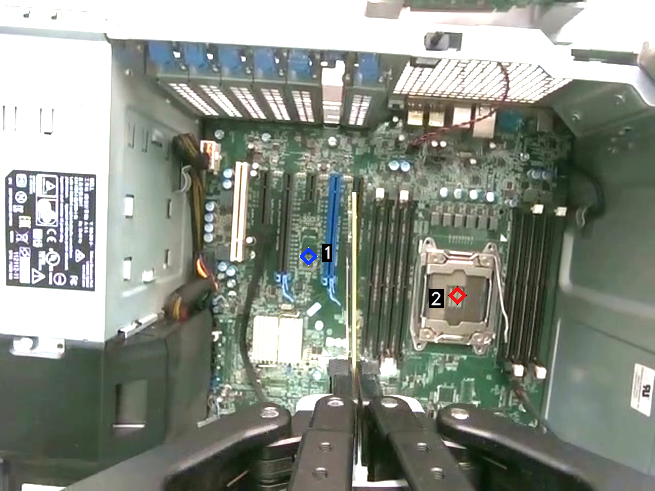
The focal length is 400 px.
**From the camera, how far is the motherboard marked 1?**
365 mm

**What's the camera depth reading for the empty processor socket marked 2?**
363 mm

